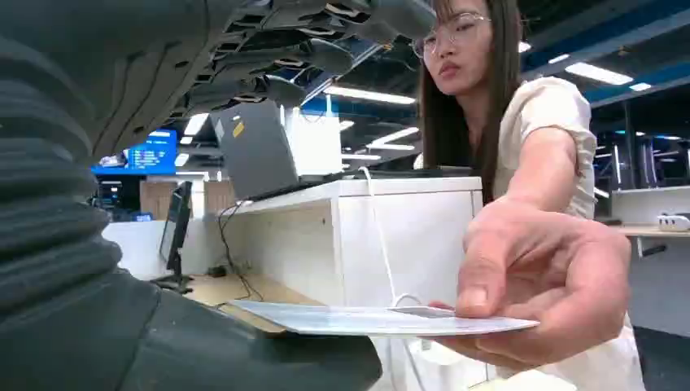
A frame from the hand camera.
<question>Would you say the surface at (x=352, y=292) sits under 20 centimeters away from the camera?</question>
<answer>no</answer>
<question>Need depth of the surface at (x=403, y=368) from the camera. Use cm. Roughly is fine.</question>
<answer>It's about 34 centimeters away.</answer>
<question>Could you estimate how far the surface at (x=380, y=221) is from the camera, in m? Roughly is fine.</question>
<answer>It's roughly 0.34 meters from the lens.</answer>
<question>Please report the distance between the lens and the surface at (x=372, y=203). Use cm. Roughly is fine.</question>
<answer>Depth: 34 centimeters.</answer>
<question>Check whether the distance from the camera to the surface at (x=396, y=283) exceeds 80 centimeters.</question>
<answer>no</answer>
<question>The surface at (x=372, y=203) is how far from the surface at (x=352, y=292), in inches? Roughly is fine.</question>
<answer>Approximately 3 inches.</answer>
